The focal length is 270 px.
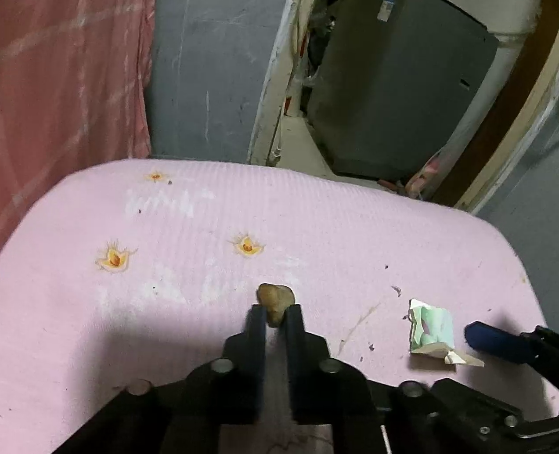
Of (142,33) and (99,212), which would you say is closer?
(99,212)

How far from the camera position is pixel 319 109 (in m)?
1.19

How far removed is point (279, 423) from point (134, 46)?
15.26 inches

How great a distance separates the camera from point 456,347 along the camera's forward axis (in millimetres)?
129

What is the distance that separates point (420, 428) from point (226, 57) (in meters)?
0.51

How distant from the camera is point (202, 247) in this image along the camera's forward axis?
4.91 inches

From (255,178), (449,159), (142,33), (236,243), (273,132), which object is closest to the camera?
(236,243)

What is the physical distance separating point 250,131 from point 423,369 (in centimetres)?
50.9

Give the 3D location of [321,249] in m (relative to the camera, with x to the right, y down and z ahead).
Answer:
(0.024, 0.012, 0.151)

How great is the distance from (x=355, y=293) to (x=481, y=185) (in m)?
0.84

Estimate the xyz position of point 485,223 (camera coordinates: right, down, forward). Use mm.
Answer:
(233, -8, 240)

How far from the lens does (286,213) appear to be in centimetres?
16.0

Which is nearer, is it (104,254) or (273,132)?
(104,254)

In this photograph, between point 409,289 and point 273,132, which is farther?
point 273,132

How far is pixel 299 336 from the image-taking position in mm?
93

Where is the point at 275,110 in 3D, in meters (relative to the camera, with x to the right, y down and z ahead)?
(-0.008, -0.231, 0.501)

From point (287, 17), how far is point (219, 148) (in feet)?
0.98

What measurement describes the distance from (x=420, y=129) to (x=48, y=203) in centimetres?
114.3

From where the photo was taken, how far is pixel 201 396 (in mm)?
61

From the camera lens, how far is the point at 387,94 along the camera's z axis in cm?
81.4

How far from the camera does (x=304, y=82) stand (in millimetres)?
1282

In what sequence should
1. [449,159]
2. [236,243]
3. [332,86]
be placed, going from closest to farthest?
[236,243], [449,159], [332,86]

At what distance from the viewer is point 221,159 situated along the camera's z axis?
22.18 inches
